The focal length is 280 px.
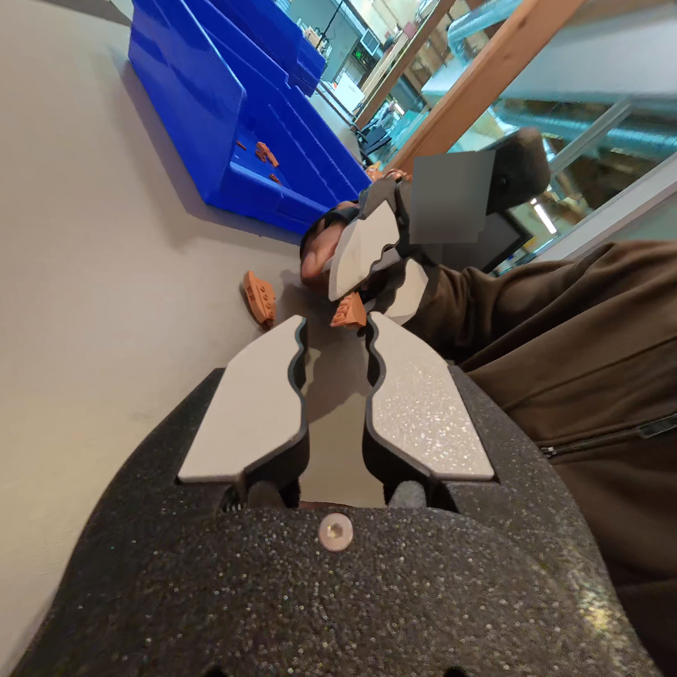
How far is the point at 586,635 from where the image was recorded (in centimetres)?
3.9

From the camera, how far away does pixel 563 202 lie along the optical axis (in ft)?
12.777

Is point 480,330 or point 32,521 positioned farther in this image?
point 480,330

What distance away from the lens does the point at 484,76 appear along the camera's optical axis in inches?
53.93

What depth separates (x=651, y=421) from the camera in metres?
0.241

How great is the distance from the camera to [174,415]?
0.077 m

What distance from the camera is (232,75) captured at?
21.8cm

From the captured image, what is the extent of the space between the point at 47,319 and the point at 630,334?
0.458m

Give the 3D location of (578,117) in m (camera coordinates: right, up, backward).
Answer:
(2.605, 2.405, -3.088)

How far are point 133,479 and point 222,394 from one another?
0.091ft

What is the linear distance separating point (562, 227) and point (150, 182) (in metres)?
5.068

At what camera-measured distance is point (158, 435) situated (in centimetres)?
7.1

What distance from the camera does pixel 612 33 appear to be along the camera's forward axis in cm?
277.0

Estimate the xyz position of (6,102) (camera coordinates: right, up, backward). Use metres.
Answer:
(-0.223, 0.158, -0.191)

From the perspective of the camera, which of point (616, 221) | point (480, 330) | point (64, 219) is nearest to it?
point (64, 219)

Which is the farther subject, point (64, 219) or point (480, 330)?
point (480, 330)

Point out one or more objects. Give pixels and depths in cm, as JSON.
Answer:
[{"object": "blue bin", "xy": [205, 110], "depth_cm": 25.0}]

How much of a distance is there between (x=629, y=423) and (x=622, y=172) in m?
4.721
